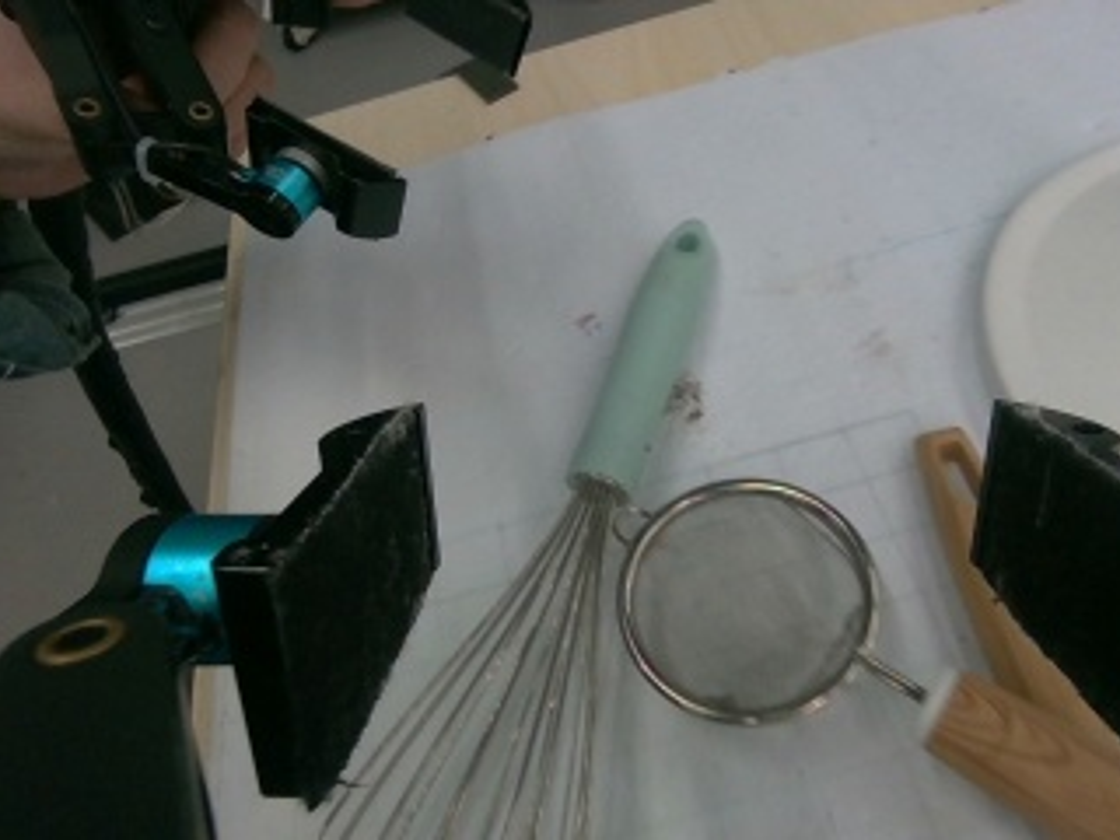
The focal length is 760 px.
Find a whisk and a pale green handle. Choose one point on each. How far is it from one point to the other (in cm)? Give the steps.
Whisk: pixel (474, 771), depth ≈ 21.3 cm
Pale green handle: pixel (656, 341), depth ≈ 25.6 cm
Difference in the image plane ≈ 13.6 cm
Depth difference = 25.6 − 21.3 = 4.3 cm
Distance = √(difference in the image plane² + depth difference²) = √(13.6² + 4.3²) = 14.3 cm
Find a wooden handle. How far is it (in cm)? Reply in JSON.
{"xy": [1027, 673], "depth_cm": 19.0}
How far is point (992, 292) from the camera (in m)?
0.26
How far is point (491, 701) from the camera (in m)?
0.22
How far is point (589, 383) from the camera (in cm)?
28.2
